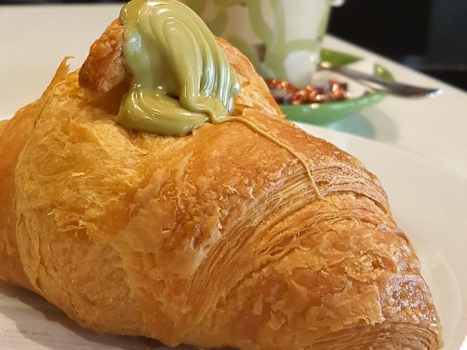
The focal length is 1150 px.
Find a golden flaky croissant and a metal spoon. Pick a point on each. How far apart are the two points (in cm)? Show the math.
Golden flaky croissant: at (181, 224), depth: about 35.8 cm
Metal spoon: at (380, 83), depth: about 57.8 cm
Gap in the image plane: about 10.8 cm
Depth gap = 57.8 - 35.8 = 22.0 cm
Total distance = sqrt(gap in the image plane^2 + depth gap^2) = sqrt(10.8^2 + 22.0^2) = 24.5 cm
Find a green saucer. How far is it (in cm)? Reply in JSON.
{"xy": [337, 107], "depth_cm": 52.2}
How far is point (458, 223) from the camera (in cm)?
41.7
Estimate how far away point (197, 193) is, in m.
0.359
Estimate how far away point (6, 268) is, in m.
0.385
